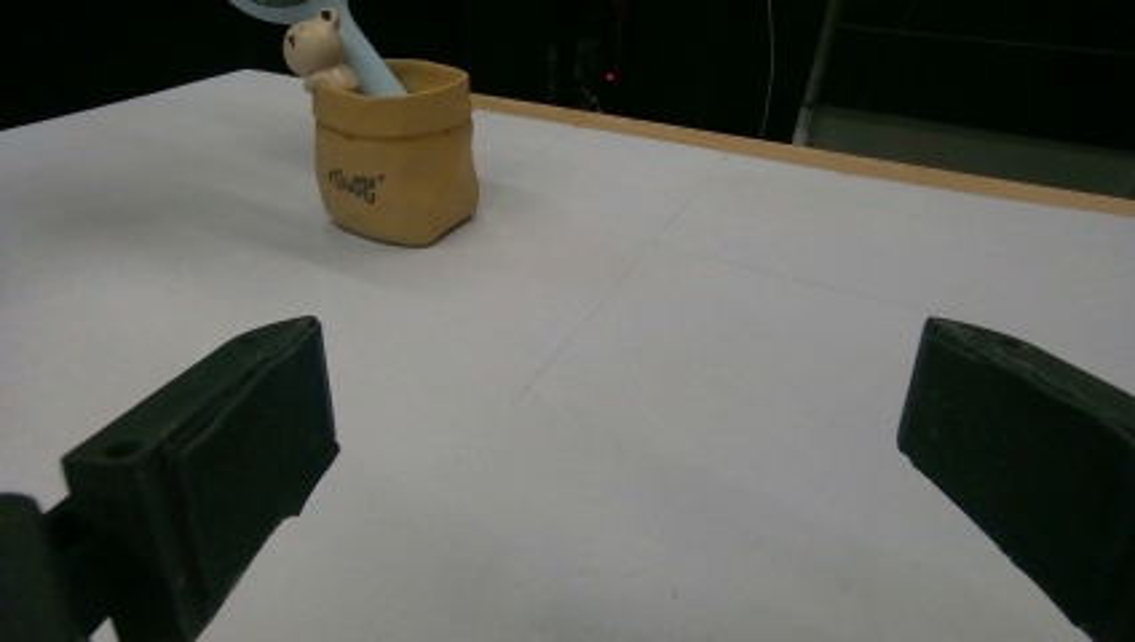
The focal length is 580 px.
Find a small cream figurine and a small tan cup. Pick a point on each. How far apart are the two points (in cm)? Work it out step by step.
Small cream figurine: at (314, 46), depth ≈ 26.1 cm
Small tan cup: at (400, 191), depth ≈ 28.1 cm
Offset in the image plane ≈ 7.0 cm
Depth offset = 28.1 - 26.1 = 2.0 cm
Straight-line distance = √(offset in the image plane² + depth offset²) = √(7.0² + 2.0²) = 7.3 cm
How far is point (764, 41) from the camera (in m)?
1.52
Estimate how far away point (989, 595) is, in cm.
15.1
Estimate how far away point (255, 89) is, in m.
0.55
